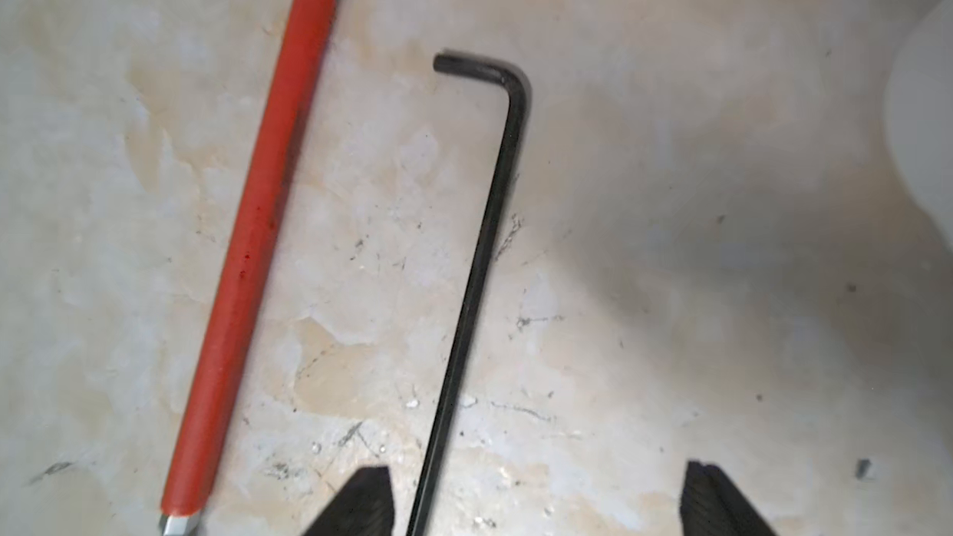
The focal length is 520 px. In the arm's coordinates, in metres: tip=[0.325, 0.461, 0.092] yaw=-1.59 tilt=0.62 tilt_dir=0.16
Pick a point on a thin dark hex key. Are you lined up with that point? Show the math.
Thin dark hex key: pixel (450, 63)
Spot straight below the gripper: (544, 405)
Offset right in the image ~ -0.033 m
Offset up in the image ~ 0.109 m
Image right, in the arm's axes = (cos(yaw), sin(yaw)) = (cos(-1.59), sin(-1.59)) = (-0.019, -1.000)
Image up, in the arm's axes = (-sin(yaw), cos(yaw)) = (1.000, -0.019)
Move = offset right * image right + offset up * image up = -0.033 * (-0.019, -1.000) + 0.109 * (1.000, -0.019) = (0.110, 0.031) m
Goal = tip + move = (0.325, 0.461) + (0.110, 0.031) = (0.435, 0.492) m
Distance to move = sqrt(0.110**2 + 0.031**2) = 0.114 m
Lined up (within 0.02 m)? 0.114 >= 0.02, so no
